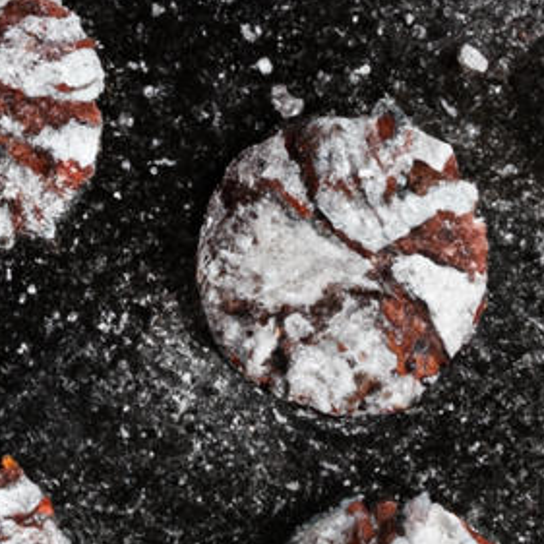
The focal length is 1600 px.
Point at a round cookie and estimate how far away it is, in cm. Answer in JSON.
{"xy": [345, 264], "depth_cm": 27.1}
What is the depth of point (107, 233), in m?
0.280
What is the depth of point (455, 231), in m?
0.275
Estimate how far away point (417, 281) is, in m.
0.271
